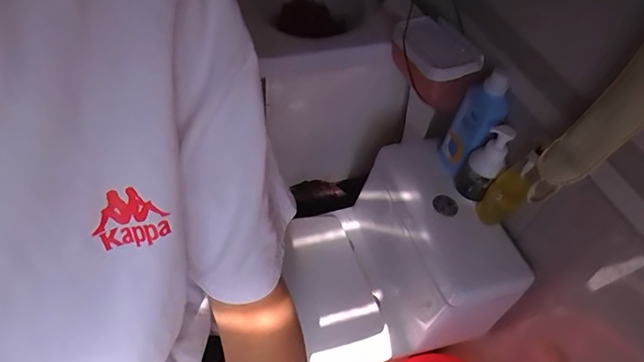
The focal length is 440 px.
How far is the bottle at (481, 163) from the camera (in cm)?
96.1
